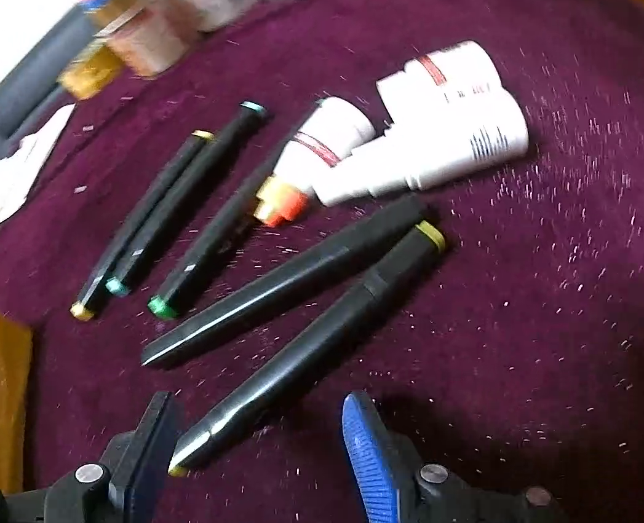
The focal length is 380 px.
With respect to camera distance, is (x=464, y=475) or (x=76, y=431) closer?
(x=464, y=475)

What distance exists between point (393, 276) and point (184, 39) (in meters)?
0.35

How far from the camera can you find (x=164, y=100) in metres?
0.31

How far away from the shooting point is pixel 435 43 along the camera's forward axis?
0.21 metres

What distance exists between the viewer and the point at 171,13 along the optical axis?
30.6cm

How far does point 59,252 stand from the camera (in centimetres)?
26.5

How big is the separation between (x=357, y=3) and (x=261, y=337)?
28.3 centimetres

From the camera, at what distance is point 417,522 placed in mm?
62

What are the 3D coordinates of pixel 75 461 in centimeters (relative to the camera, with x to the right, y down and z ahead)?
(-14.1, 11.5, 16.3)

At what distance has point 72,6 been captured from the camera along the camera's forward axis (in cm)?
98.4

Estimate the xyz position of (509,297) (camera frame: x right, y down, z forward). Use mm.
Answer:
(72, 11, 132)

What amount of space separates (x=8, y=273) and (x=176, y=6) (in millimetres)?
339

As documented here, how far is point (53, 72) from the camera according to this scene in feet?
3.44

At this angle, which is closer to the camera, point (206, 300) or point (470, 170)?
point (470, 170)

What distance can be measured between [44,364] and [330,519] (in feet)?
0.74

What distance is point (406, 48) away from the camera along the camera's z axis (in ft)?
0.71

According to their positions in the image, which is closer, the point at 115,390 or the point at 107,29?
the point at 115,390

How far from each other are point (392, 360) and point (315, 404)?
0.03 m

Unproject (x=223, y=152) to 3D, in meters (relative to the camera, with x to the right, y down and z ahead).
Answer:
(-0.057, -0.067, 0.217)

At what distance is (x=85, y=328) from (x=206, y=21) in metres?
0.33

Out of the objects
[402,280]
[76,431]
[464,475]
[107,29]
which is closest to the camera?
[464,475]

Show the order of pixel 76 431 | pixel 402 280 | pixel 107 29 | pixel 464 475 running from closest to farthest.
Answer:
pixel 464 475 < pixel 402 280 < pixel 76 431 < pixel 107 29

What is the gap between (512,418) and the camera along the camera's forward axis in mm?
111
